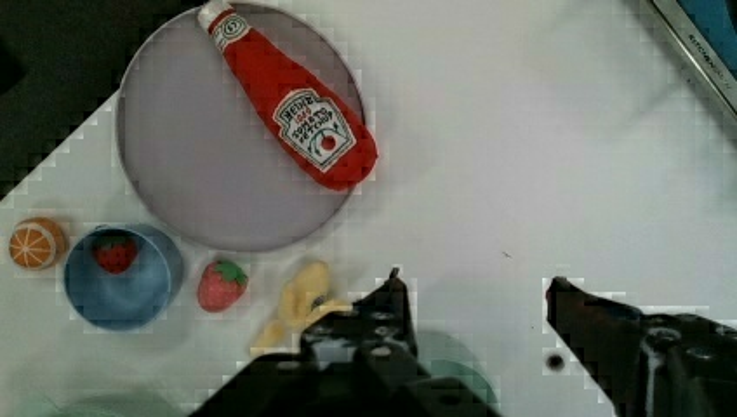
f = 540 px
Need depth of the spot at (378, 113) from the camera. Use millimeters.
In this image, the depth of the spot at (378, 113) is roughly 555 mm.
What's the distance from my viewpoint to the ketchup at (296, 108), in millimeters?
The ketchup at (296, 108) is at a depth of 496 mm.
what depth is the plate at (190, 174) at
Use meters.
From where the picture was taken, the plate at (190, 174) is about 0.540 m away.
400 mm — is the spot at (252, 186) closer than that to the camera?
No.
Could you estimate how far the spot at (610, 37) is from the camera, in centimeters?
From the viewpoint of this photo, the spot at (610, 37) is 56.9 cm away.
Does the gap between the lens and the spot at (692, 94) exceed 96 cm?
No.
